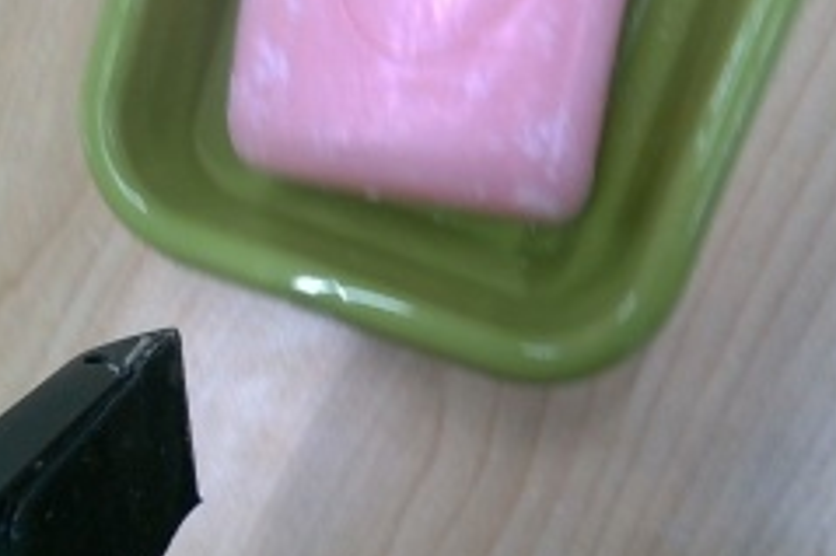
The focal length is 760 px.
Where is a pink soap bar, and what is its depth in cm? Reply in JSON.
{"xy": [428, 40], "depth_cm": 9.8}
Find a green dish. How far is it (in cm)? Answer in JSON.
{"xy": [526, 298], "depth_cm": 11.8}
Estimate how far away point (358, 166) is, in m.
0.103
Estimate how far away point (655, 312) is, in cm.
10.8
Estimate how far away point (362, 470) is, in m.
0.153
